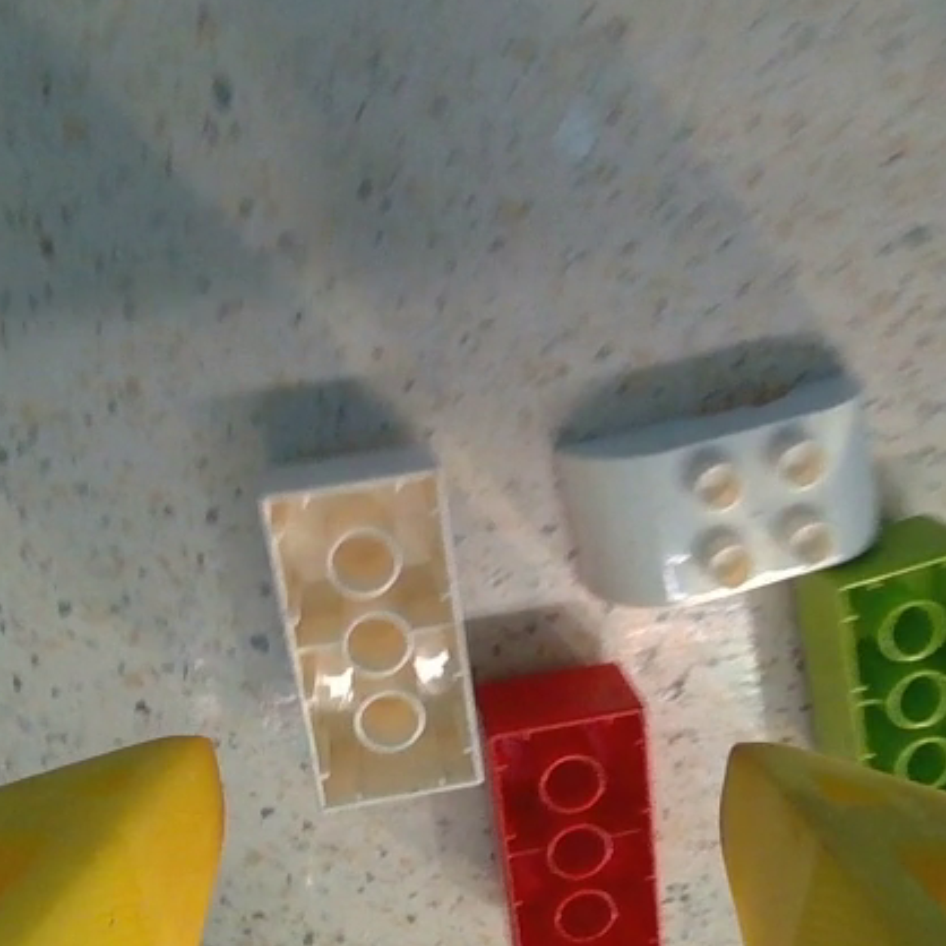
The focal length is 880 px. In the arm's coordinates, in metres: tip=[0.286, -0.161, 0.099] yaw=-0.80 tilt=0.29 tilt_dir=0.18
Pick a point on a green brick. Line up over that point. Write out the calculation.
Green brick: pixel (908, 657)
Spot straight below the gripper: (411, 573)
Gap right in the picture ≈ 0.099 m
Gap up in the picture ≈ -0.023 m
Picture right, in the arm's axes = (cos(yaw), sin(yaw)) = (cos(-0.80), sin(-0.80)) = (0.697, -0.717)
Picture up, in the arm's axes = (-sin(yaw), cos(yaw)) = (0.717, 0.697)
Move = gap right * picture right + gap up * picture up = 0.099 * (0.697, -0.717) + (-0.023) * (0.717, 0.697) = (0.053, -0.087) m
Goal = tip + move = (0.286, -0.161) + (0.053, -0.087) = (0.339, -0.248) m
Length of the move = sqrt(0.053^2 + (-0.087)^2) = 0.102 m
Lined up before the move (within 0.02 m)? 0.102 >= 0.02, so no
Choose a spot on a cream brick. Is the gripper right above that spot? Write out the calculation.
Cream brick: pixel (372, 643)
Spot straight below the gripper: (411, 573)
Gap right in the picture ≈ -0.007 m
Gap up in the picture ≈ -0.014 m
Picture right, in the arm's axes = (cos(yaw), sin(yaw)) = (cos(-0.80), sin(-0.80)) = (0.697, -0.717)
Picture up, in the arm's axes = (-sin(yaw), cos(yaw)) = (0.717, 0.697)
Move = gap right * picture right + gap up * picture up = -0.007 * (0.697, -0.717) + (-0.014) * (0.717, 0.697) = (-0.015, -0.005) m
Goal = tip + move = (0.286, -0.161) + (-0.015, -0.005) = (0.271, -0.166) m
Length of the move = sqrt((-0.015)^2 + (-0.005)^2) = 0.016 m
Lined up (within 0.02 m)? 0.016 < 0.02, so yes
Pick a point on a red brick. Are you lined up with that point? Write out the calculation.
Red brick: pixel (575, 852)
Spot straight below the gripper: (411, 573)
Gap right in the picture ≈ 0.033 m
Gap up in the picture ≈ -0.065 m
Picture right, in the arm's axes = (cos(yaw), sin(yaw)) = (cos(-0.80), sin(-0.80)) = (0.697, -0.717)
Picture up, in the arm's axes = (-sin(yaw), cos(yaw)) = (0.717, 0.697)
Move = gap right * picture right + gap up * picture up = 0.033 * (0.697, -0.717) + (-0.065) * (0.717, 0.697) = (-0.024, -0.069) m
Goal = tip + move = (0.286, -0.161) + (-0.024, -0.069) = (0.262, -0.230) m
Length of the move = sqrt((-0.024)^2 + (-0.069)^2) = 0.073 m
Lined up (within 0.02 m)? 0.073 >= 0.02, so no
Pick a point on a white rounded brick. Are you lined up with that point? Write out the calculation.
White rounded brick: pixel (718, 512)
Spot straight below the gripper: (411, 573)
Gap right in the picture ≈ 0.056 m
Gap up in the picture ≈ 0.009 m
Picture right, in the arm's axes = (cos(yaw), sin(yaw)) = (cos(-0.80), sin(-0.80)) = (0.697, -0.717)
Picture up, in the arm's axes = (-sin(yaw), cos(yaw)) = (0.717, 0.697)
Move = gap right * picture right + gap up * picture up = 0.056 * (0.697, -0.717) + 0.009 * (0.717, 0.697) = (0.045, -0.034) m
Goal = tip + move = (0.286, -0.161) + (0.045, -0.034) = (0.331, -0.195) m
Length of the move = sqrt(0.045^2 + (-0.034)^2) = 0.056 m
Lined up (within 0.02 m)? 0.056 >= 0.02, so no
